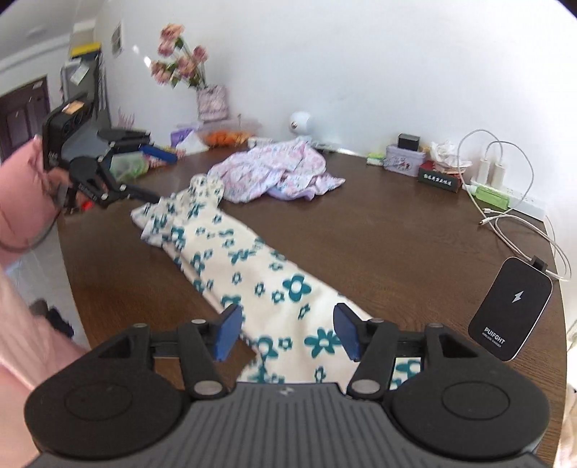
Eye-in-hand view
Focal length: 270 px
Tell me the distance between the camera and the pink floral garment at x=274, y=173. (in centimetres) 54.5 cm
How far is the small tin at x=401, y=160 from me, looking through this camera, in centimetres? 63.2 cm
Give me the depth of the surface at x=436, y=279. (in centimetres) 31.3 cm
